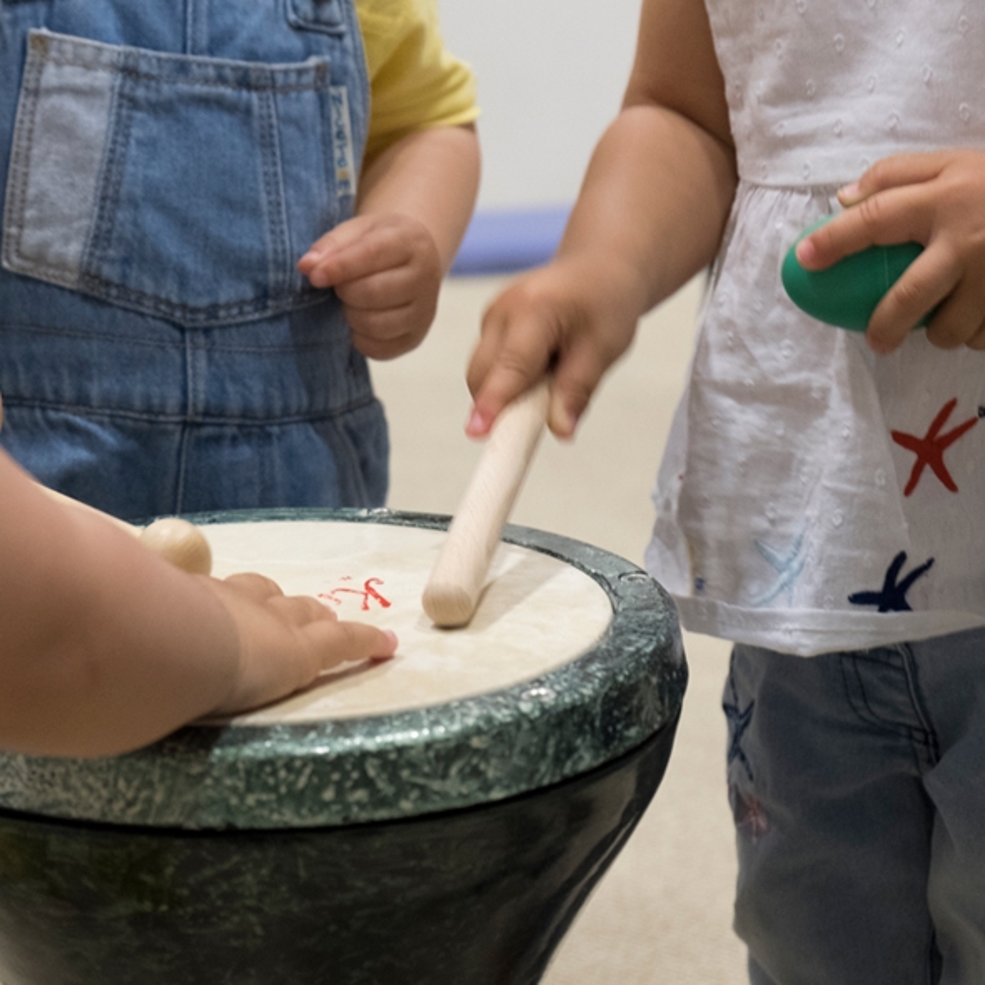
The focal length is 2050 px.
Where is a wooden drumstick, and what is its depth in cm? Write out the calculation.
Pixel: (484, 510)
Edge pixels: (438, 625), (543, 381)
Size in pixels = √((543 − 438)² + (625 − 381)²) = 266 px
True size ≈ 11.5 cm
Distance from the camera = focal length × true size / size in pixels = 2050 × 11.5 / 266 = 88.6 cm
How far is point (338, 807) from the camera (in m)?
0.756
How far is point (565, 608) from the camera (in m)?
0.872
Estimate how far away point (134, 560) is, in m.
0.723
